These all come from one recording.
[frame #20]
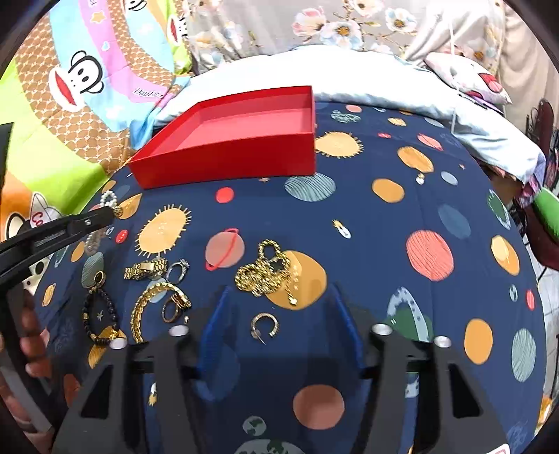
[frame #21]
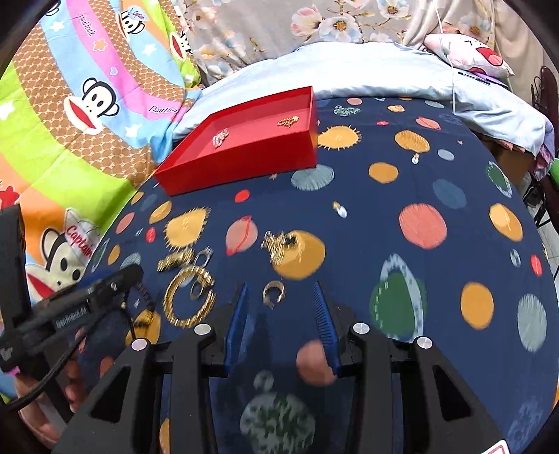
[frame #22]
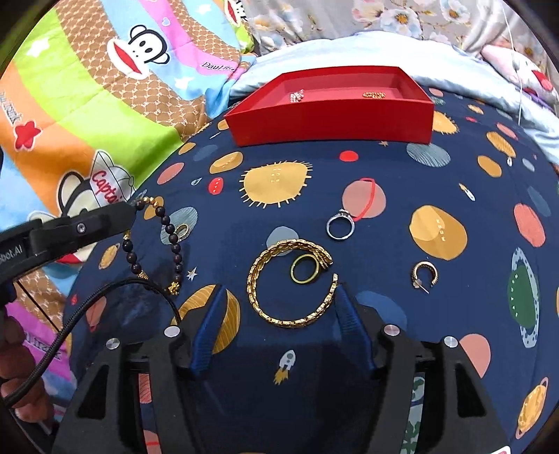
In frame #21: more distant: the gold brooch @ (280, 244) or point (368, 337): The gold brooch @ (280, 244).
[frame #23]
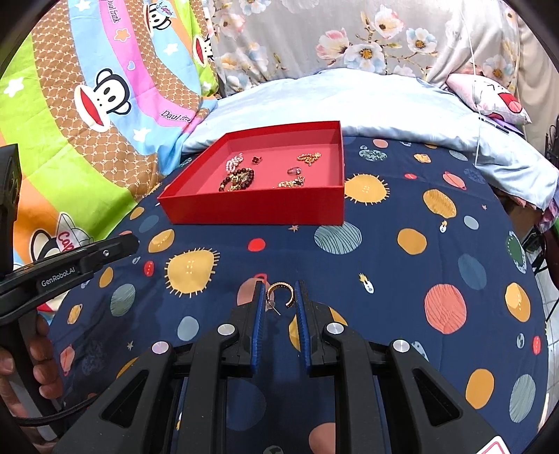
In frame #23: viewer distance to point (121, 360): 150 mm.
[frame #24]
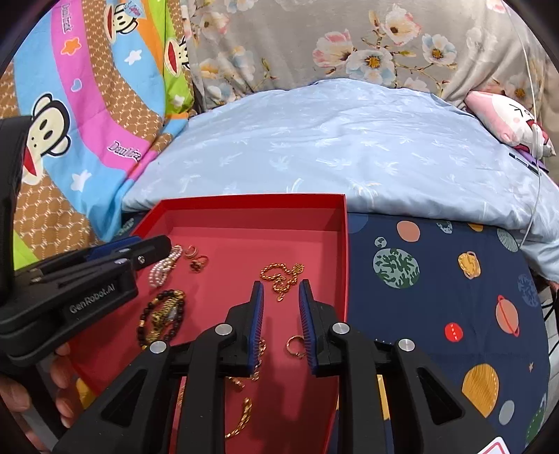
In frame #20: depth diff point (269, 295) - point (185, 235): -46 mm.
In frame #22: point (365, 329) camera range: 75 mm.
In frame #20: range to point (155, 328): 136 mm.
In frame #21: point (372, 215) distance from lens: 183 mm.
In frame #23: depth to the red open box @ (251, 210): 239 mm.
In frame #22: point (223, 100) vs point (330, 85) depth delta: 97 mm.
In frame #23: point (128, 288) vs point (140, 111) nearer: Point (128, 288).
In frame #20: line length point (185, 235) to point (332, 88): 401 mm.
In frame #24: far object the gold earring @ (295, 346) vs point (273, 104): Point (273, 104).
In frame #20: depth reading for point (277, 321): 134 mm.
